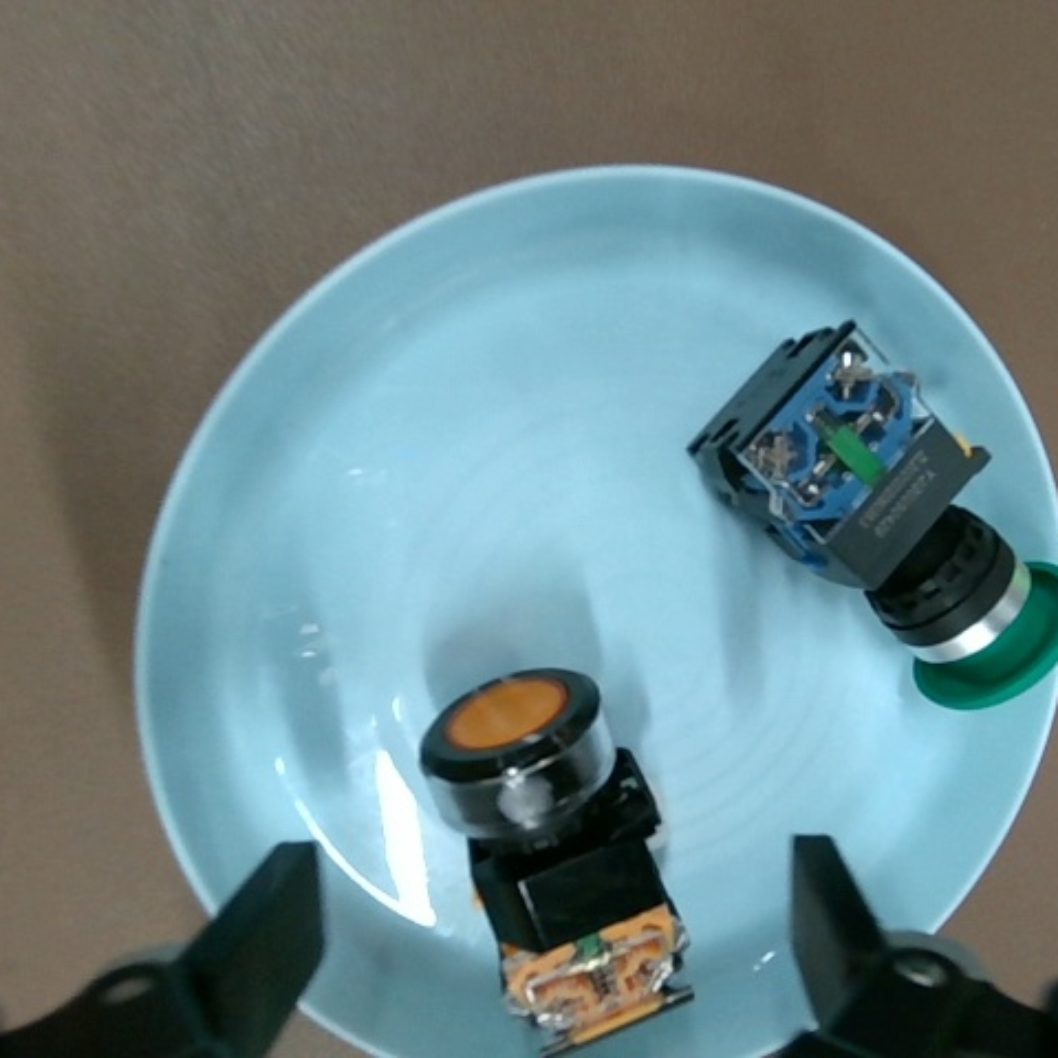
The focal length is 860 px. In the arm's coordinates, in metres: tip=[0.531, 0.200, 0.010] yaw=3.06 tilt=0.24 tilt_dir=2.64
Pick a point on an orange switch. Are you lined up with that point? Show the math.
Orange switch: pixel (554, 847)
Where the gripper would land: (561, 861)
Offset right in the picture ≈ -0.002 m
Offset up in the picture ≈ 0.006 m
Picture right, in the arm's axes = (cos(yaw), sin(yaw)) = (cos(3.06), sin(3.06)) = (-0.997, 0.082)
Picture up, in the arm's axes = (-sin(yaw), cos(yaw)) = (-0.082, -0.997)
Move = offset right · picture right + offset up · picture up = -0.002 · (-0.997, 0.082) + 0.006 · (-0.082, -0.997) = (0.002, -0.006) m
New position = tip + move = (0.531, 0.200) + (0.002, -0.006) = (0.533, 0.194) m
Distance to move = √(0.002² + (-0.006)²) = 0.006 m
Lined up (within 0.02 m)? 0.006 < 0.02, so yes
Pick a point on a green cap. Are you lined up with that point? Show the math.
Green cap: pixel (1006, 646)
Where the gripper would land: (561, 861)
Offset right in the picture ≈ 0.090 m
Offset up in the picture ≈ 0.036 m
Picture right, in the arm's axes = (cos(yaw), sin(yaw)) = (cos(3.06), sin(3.06)) = (-0.997, 0.082)
Picture up, in the arm's axes = (-sin(yaw), cos(yaw)) = (-0.082, -0.997)
Move = offset right · picture right + offset up · picture up = 0.090 · (-0.997, 0.082) + 0.036 · (-0.082, -0.997) = (-0.093, -0.029) m
New position = tip + move = (0.531, 0.200) + (-0.093, -0.029) = (0.438, 0.171) m
Distance to move = √((-0.093)² + (-0.029)²) = 0.097 m
Lined up (within 0.02 m)? 0.097 ≥ 0.02, so no
